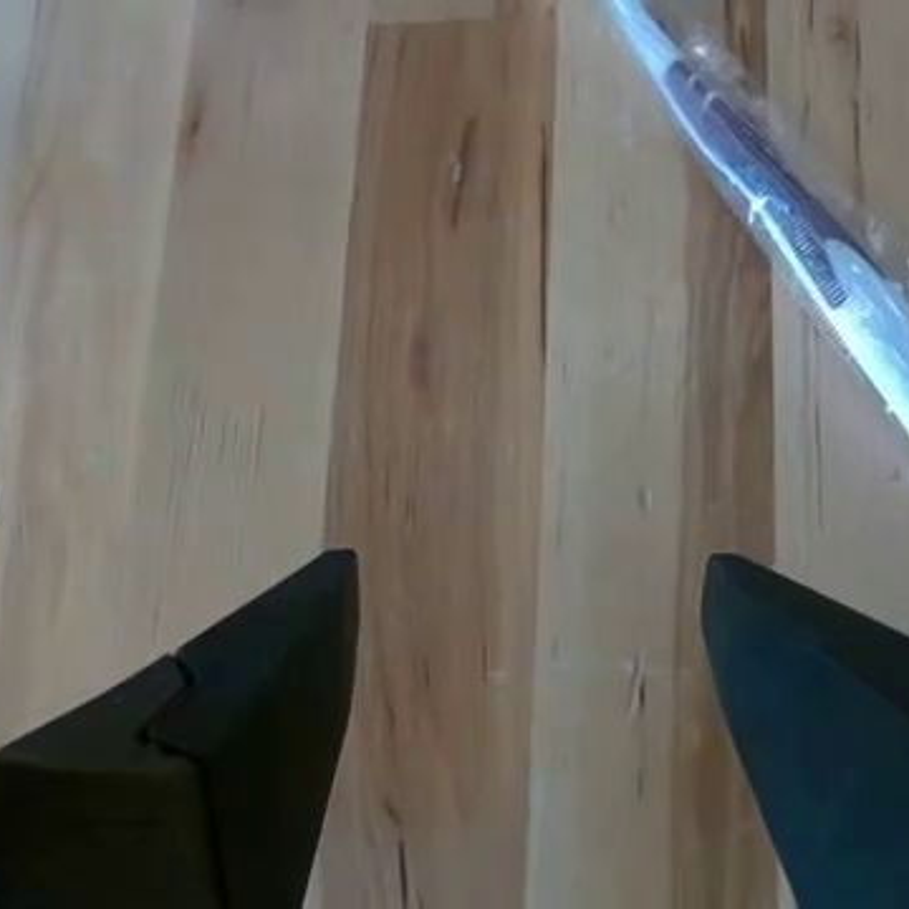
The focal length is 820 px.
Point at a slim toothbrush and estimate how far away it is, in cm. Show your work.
Position in the image: (900, 357)
Edge pixels: (814, 307), (875, 262)
Size in the image = sqrt((875 - 814)^2 + (307 - 262)^2) = 76 px
True size: about 1.3 cm
Depth = focal length * true size / size in the image = 820 * 1.3 / 76 = 14.0 cm
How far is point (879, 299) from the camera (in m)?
0.146
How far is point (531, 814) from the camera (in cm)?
15.0
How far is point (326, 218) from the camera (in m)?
0.181
